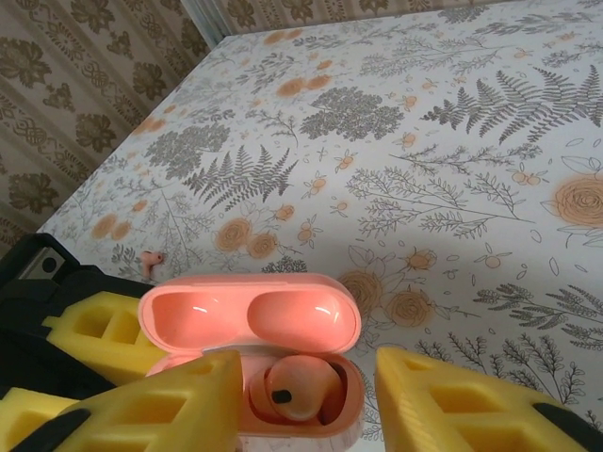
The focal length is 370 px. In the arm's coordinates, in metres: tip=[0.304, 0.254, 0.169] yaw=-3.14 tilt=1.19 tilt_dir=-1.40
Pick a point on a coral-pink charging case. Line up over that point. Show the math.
Coral-pink charging case: at (252, 318)
Where the gripper would land: (308, 365)
Gap right in the picture ~ -0.011 m
Gap up in the picture ~ 0.011 m
Picture right, in the arm's axes = (cos(yaw), sin(yaw)) = (cos(-3.14), sin(-3.14)) = (-1.000, -0.002)
Picture up, in the arm's axes = (-sin(yaw), cos(yaw)) = (0.002, -1.000)
Move = gap right * picture right + gap up * picture up = -0.011 * (-1.000, -0.002) + 0.011 * (0.002, -1.000) = (0.011, -0.011) m
Target = tip + move = (0.304, 0.254) + (0.011, -0.011) = (0.315, 0.243) m
Length of the move = sqrt(0.011**2 + (-0.011)**2) = 0.016 m
Lined up to begin with (within 0.02 m)? 0.016 < 0.02, so yes
